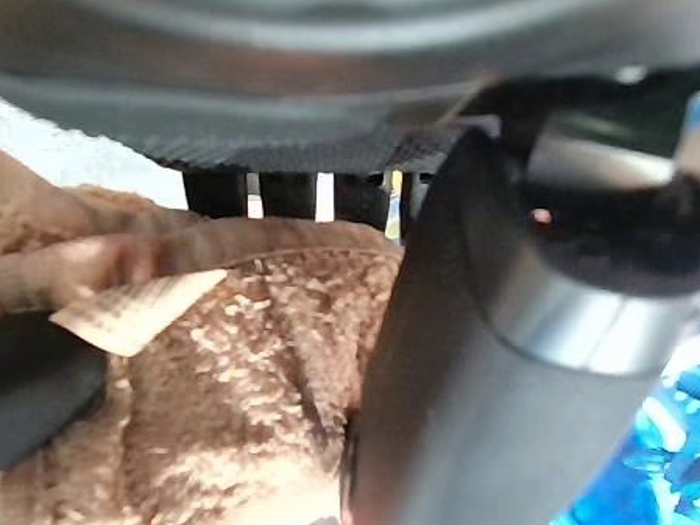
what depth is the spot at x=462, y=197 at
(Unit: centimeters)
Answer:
6.0
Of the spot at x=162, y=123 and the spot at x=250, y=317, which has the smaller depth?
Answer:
spot at x=162, y=123
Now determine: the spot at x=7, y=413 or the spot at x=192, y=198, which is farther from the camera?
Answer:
spot at x=192, y=198
